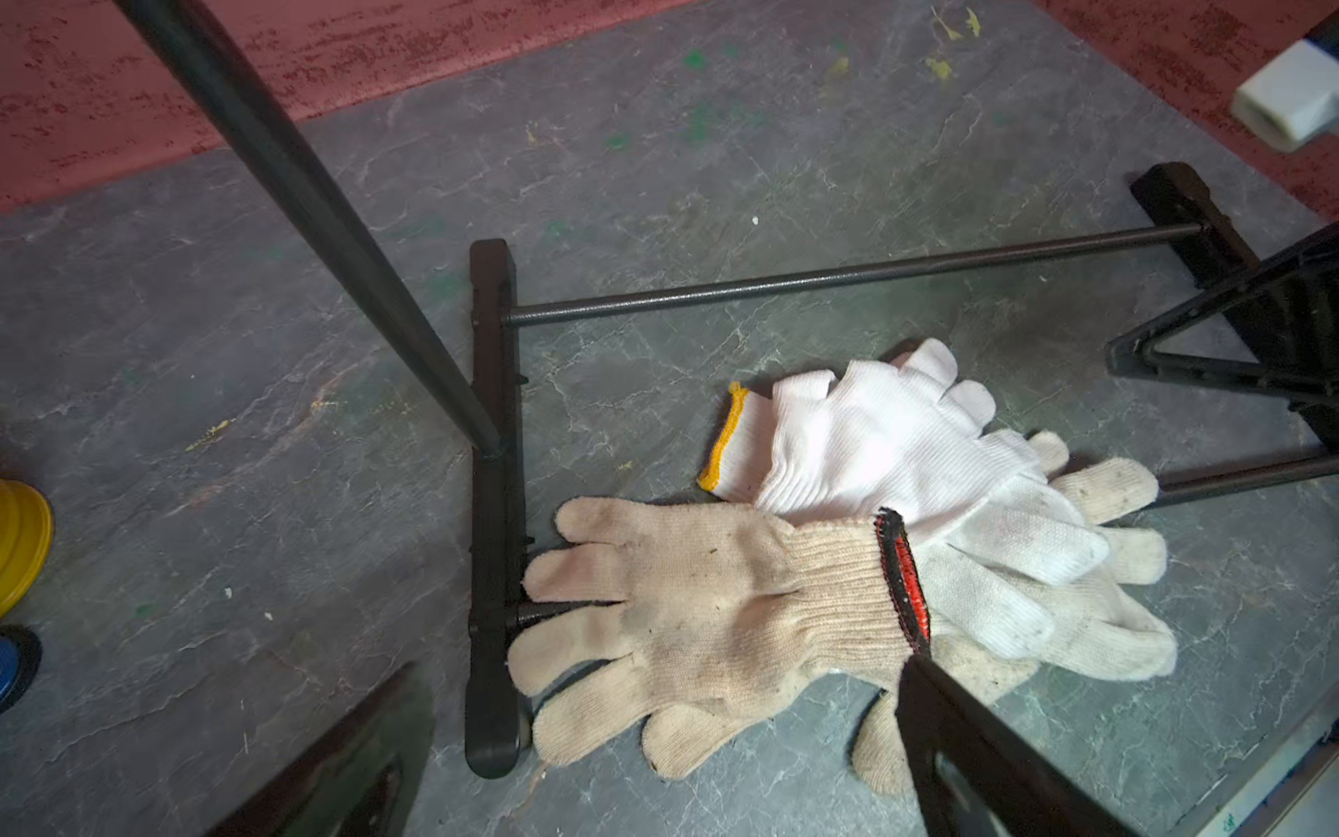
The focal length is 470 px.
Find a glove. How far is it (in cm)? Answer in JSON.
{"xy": [755, 602], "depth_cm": 25.4}
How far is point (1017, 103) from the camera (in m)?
0.462
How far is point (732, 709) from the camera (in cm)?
23.7
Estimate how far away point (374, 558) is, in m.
0.281
